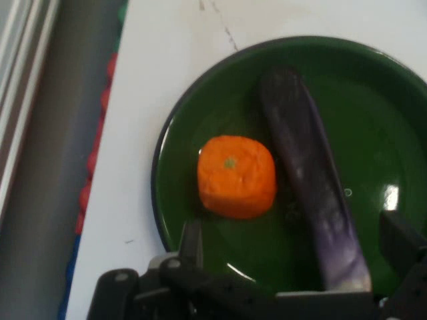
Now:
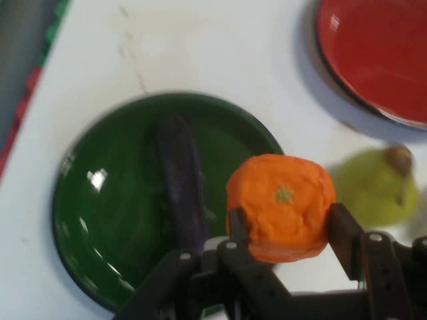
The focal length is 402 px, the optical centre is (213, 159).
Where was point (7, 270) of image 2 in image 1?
hidden
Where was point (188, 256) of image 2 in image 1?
on the gripper
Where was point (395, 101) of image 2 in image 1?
out of view
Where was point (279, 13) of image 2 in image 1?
out of view
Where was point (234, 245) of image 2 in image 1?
on the gripper
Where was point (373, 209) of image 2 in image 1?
out of view
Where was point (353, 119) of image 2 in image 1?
out of view
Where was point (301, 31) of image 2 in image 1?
out of view
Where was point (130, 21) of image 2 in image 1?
out of view
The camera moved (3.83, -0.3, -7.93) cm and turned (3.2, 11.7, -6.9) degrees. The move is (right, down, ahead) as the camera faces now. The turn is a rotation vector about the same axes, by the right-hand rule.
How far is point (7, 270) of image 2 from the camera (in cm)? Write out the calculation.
Match in image 1: hidden, so can't triangulate
Depth ≈ 36.6 cm
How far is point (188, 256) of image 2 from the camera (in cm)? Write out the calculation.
Match in image 1: it moves with the camera, so can't triangulate
Depth ≈ 13.6 cm
